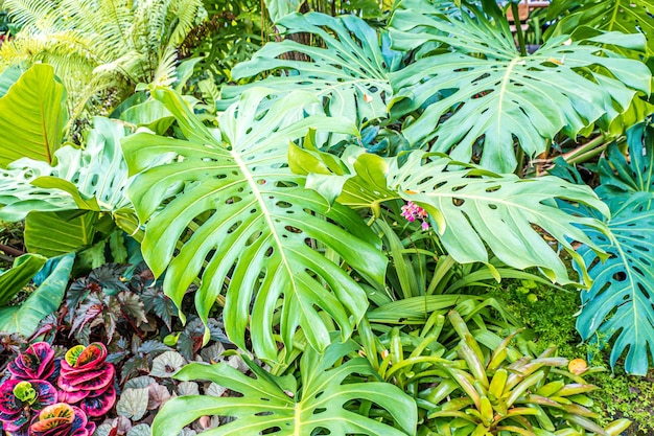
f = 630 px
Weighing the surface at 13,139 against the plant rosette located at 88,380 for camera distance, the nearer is the plant rosette located at 88,380.
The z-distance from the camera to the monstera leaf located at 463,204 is 1.4 m.
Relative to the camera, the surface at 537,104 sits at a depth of 1.6 m.
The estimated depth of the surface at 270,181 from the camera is 1.5 m.
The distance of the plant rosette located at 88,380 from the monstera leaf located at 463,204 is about 1.0 m.
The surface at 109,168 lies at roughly 1.8 m from the camera.
